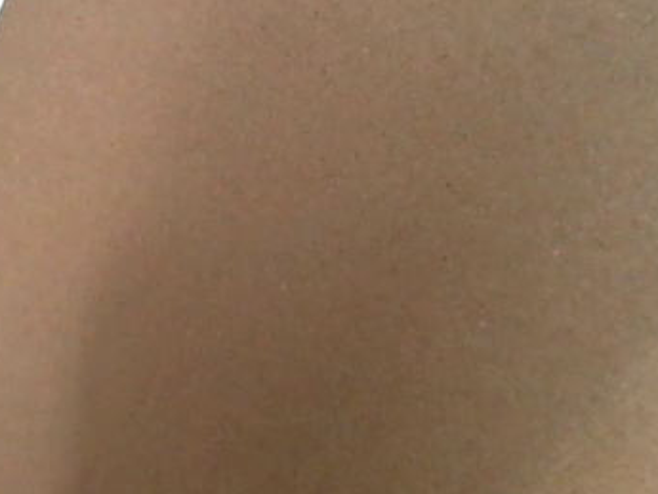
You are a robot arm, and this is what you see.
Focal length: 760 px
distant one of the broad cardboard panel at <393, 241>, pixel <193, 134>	pixel <193, 134>
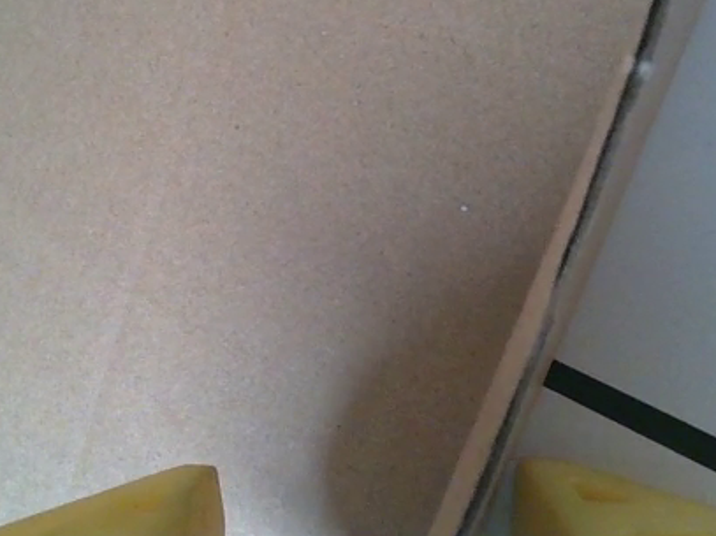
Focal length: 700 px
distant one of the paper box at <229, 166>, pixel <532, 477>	the paper box at <229, 166>
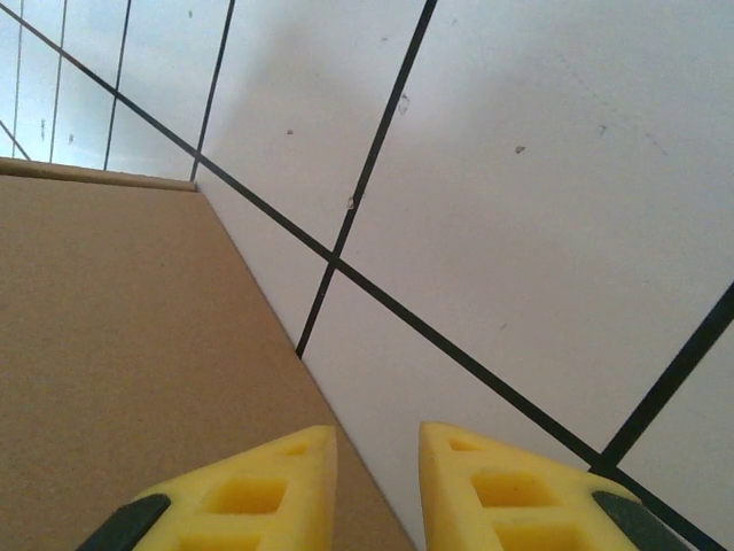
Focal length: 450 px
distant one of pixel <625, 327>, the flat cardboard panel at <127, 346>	the flat cardboard panel at <127, 346>
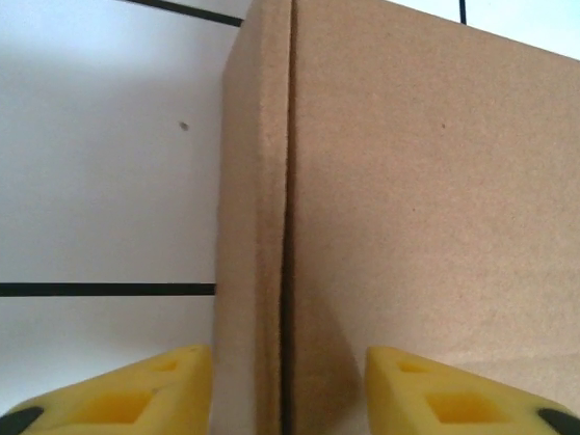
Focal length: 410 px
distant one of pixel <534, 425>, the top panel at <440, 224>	the top panel at <440, 224>
